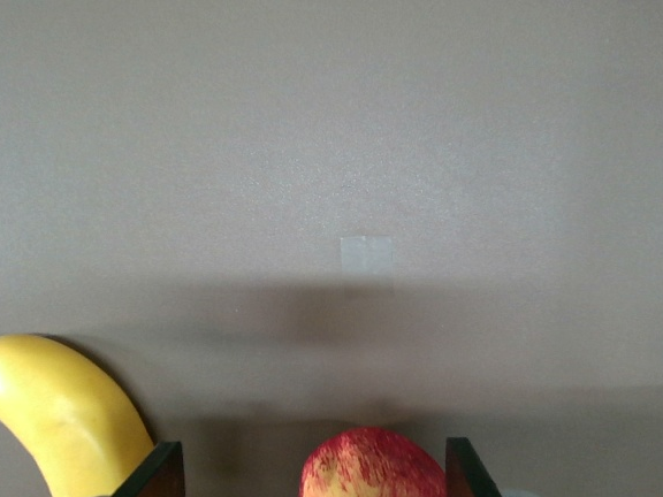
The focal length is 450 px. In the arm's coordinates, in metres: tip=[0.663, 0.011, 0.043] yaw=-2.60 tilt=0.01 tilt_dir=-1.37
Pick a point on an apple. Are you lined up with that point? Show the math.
Apple: at (373, 489)
Where the gripper would land: (323, 401)
Gap right in the image ~ 0.021 m
Gap up in the image ~ -0.016 m
Image right, in the arm's axes = (cos(yaw), sin(yaw)) = (cos(-2.60), sin(-2.60)) = (-0.857, -0.516)
Image up, in the arm's axes = (-sin(yaw), cos(yaw)) = (0.516, -0.857)
Move = gap right * image right + gap up * image up = 0.021 * (-0.857, -0.516) + (-0.016) * (0.516, -0.857) = (-0.026, 0.003) m
Goal = tip + move = (0.663, 0.011) + (-0.026, 0.003) = (0.637, 0.014) m
Length of the move = sqrt((-0.026)**2 + 0.003**2) = 0.026 m
Lined up (within 0.02 m)? 0.026 >= 0.02, so no
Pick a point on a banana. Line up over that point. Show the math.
Banana: at (67, 411)
Where the gripper would land: (323, 401)
Gap right in the image ~ -0.106 m
Gap up in the image ~ 0.008 m (as if seen from straight overhead; perspective puts the point's pixel below the landing spot)
Image right, in the arm's axes = (cos(yaw), sin(yaw)) = (cos(-2.60), sin(-2.60)) = (-0.857, -0.516)
Image up, in the arm's axes = (-sin(yaw), cos(yaw)) = (0.516, -0.857)
Move = gap right * image right + gap up * image up = -0.106 * (-0.857, -0.516) + 0.008 * (0.516, -0.857) = (0.095, 0.048) m
Goal = tip + move = (0.663, 0.011) + (0.095, 0.048) = (0.758, 0.059) m
Length of the move = sqrt(0.095**2 + 0.048**2) = 0.106 m
Lined up before moving (within 0.02 m)? 0.106 >= 0.02, so no
